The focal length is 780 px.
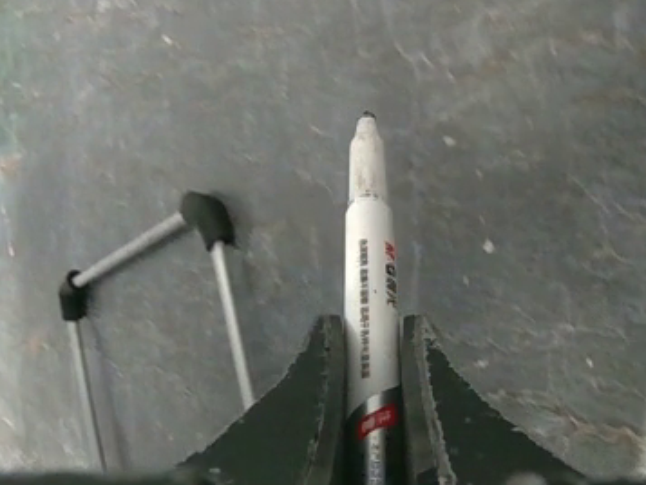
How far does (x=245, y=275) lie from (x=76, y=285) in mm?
148

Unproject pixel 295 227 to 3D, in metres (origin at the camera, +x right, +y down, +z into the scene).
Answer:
(-0.007, -0.004, 0.230)

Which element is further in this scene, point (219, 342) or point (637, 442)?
point (219, 342)

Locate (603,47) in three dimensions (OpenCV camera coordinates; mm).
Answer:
(53, -37, 143)

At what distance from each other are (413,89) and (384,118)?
0.013 meters

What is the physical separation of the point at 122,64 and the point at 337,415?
250 mm

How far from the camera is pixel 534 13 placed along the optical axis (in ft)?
0.506

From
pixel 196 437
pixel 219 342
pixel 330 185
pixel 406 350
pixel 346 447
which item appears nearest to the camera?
pixel 346 447

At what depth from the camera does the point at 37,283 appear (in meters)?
0.431

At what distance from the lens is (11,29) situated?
419mm

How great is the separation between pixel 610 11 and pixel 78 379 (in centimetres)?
32.5

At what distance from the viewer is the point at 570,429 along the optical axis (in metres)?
0.159

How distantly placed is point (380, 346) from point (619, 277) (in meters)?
0.055

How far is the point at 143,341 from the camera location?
0.329 meters

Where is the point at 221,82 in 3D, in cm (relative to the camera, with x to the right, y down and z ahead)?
(-3.2, -5.1, 25.5)

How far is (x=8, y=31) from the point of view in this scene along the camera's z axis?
42.3 cm

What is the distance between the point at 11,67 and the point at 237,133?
0.230 metres

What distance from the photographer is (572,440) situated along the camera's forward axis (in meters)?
0.159

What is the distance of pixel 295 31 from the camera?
220 mm

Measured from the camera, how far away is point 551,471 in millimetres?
75

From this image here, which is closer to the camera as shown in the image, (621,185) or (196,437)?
(621,185)

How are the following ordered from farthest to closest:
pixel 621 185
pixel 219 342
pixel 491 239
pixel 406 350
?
pixel 219 342 → pixel 491 239 → pixel 621 185 → pixel 406 350

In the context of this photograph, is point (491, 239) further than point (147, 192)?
No
